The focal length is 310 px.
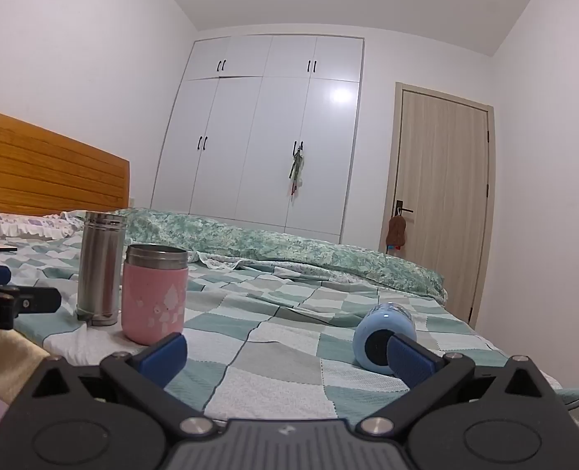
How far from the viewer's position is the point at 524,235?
1.65 metres

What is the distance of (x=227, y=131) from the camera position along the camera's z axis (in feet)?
8.36

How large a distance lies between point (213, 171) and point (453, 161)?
6.538 feet

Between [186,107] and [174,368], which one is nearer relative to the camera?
[174,368]

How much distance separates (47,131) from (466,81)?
3.23 metres

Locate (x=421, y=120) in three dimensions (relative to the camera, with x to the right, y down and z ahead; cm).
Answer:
(107.5, -96.2, 226.5)

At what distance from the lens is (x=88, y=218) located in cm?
34.7

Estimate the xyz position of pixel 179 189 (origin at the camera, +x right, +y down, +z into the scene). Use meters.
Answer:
(-0.964, -0.413, 2.592)

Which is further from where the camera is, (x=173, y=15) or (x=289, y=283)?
(x=173, y=15)

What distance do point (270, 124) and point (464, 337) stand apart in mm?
2340

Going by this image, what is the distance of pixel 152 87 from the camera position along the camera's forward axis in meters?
2.31

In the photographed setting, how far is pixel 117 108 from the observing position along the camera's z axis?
1.97m

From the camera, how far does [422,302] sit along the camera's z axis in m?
0.87

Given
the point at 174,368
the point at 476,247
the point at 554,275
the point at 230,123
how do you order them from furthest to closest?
the point at 230,123 → the point at 476,247 → the point at 554,275 → the point at 174,368

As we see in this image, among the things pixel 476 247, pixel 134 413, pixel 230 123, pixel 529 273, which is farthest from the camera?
pixel 230 123

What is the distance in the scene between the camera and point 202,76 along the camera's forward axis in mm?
2640

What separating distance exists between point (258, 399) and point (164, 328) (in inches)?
6.00

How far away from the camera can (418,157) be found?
2255 mm

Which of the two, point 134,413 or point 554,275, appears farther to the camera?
point 554,275

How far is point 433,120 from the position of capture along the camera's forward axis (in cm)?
224.7

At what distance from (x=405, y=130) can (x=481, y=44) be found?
4.322ft

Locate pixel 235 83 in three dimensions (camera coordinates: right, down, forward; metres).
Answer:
(-0.489, -1.404, 2.568)

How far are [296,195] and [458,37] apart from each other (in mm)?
2197
